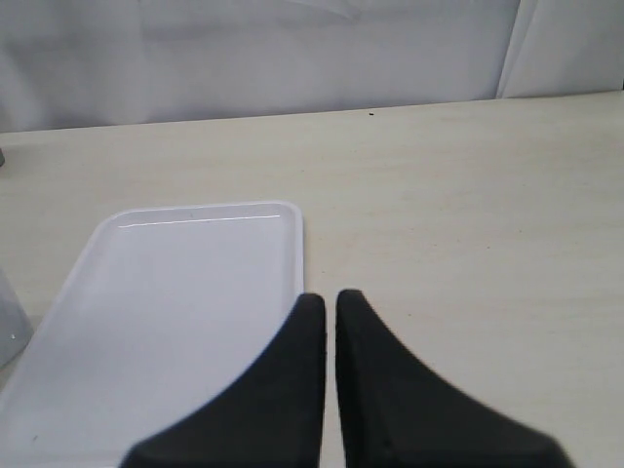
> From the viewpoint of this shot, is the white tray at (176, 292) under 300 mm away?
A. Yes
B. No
B. No
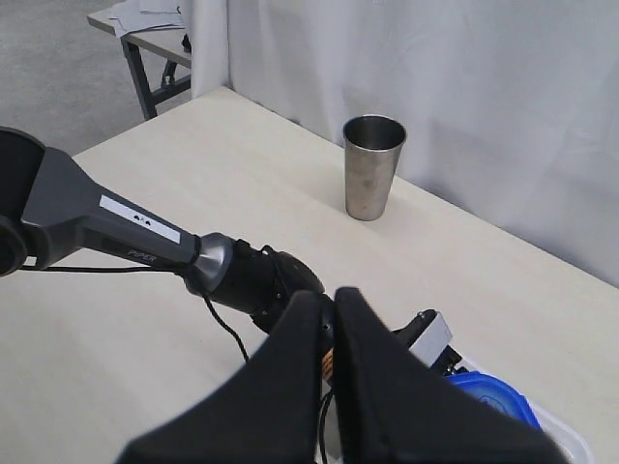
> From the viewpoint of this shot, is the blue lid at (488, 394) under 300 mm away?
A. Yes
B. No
B. No
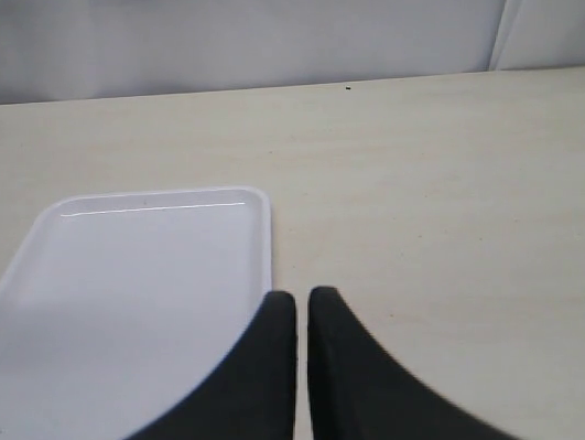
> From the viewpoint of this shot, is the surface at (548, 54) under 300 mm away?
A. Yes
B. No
B. No
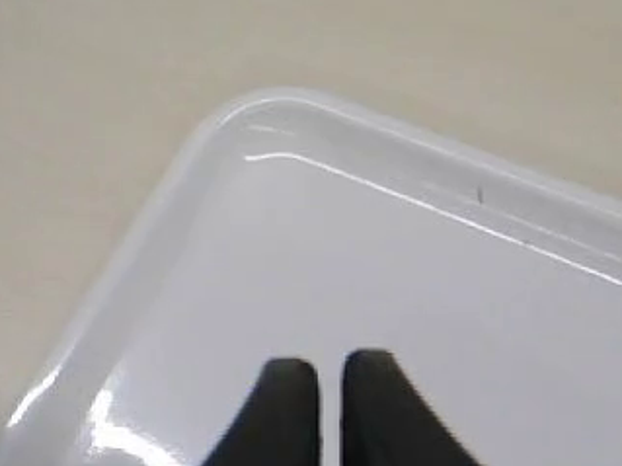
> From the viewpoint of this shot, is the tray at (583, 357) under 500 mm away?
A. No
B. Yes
B. Yes
